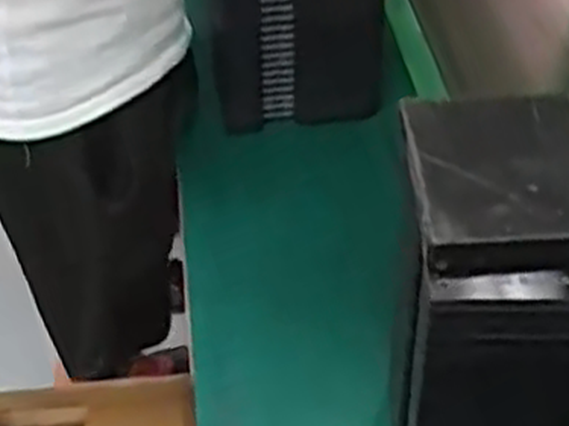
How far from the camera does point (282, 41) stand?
4.086ft

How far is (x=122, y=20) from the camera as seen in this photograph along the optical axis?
113.0cm

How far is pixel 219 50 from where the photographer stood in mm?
1203

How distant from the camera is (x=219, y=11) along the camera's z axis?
1.131 metres

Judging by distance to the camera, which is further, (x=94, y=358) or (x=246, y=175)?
(x=94, y=358)

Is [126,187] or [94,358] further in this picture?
[94,358]

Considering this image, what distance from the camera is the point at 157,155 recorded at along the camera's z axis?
1.188 meters

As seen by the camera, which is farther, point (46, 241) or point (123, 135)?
point (46, 241)

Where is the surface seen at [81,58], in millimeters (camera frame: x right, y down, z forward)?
(-219, -166, 1080)

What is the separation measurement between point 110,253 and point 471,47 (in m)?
0.735

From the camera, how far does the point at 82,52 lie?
1080 mm

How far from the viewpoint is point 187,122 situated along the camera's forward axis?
1.233 metres

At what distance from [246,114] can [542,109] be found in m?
0.692

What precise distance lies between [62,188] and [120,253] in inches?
6.02

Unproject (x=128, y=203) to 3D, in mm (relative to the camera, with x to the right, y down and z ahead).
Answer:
(-189, -11, 1199)

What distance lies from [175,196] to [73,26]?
270mm

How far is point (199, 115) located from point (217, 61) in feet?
0.239

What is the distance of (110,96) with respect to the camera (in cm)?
113.6

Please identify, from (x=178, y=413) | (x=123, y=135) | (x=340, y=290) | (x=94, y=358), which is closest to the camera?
(x=340, y=290)

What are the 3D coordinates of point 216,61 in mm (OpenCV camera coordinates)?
(-84, -185, 1226)

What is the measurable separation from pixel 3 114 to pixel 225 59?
28.8 cm

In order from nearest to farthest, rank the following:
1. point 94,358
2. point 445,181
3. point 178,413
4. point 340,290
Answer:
point 445,181 < point 340,290 < point 178,413 < point 94,358

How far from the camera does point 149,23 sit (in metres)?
1.175
